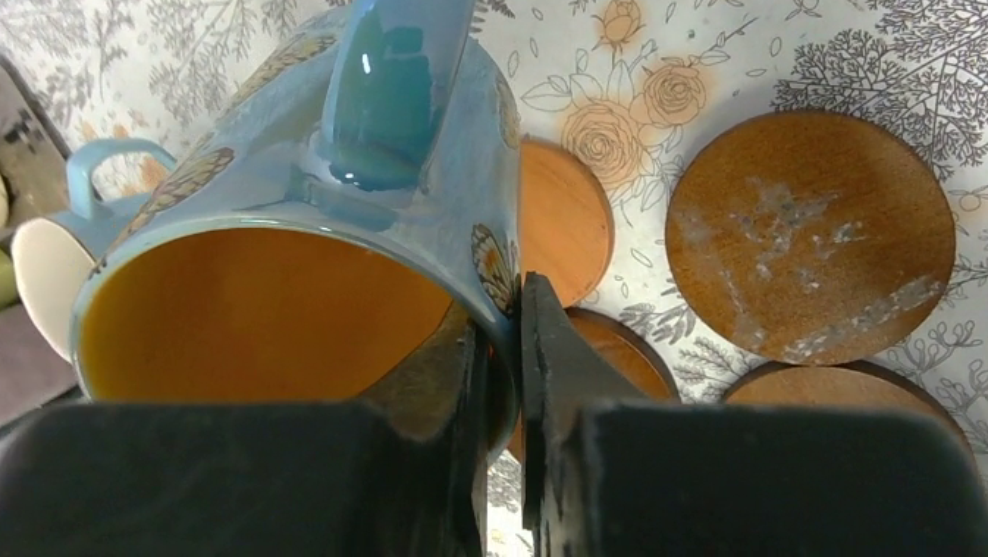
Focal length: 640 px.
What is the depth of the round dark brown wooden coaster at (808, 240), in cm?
27.3
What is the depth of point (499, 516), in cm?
11.4
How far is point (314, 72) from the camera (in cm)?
13.3
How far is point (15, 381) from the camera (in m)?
0.50
